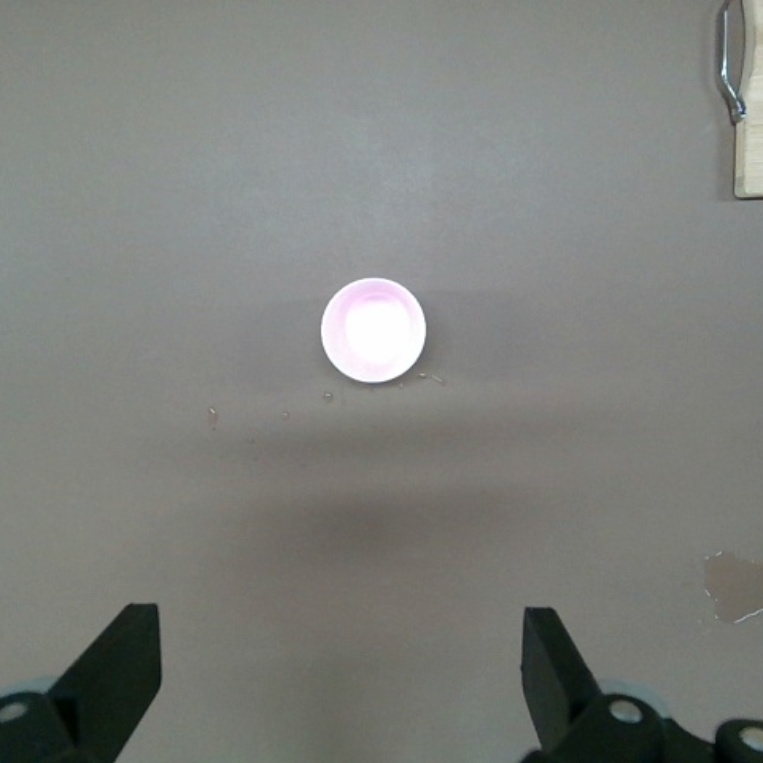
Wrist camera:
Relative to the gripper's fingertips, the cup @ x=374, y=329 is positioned 0 centimetres to the right, 8 centimetres up and 37 centimetres forward.
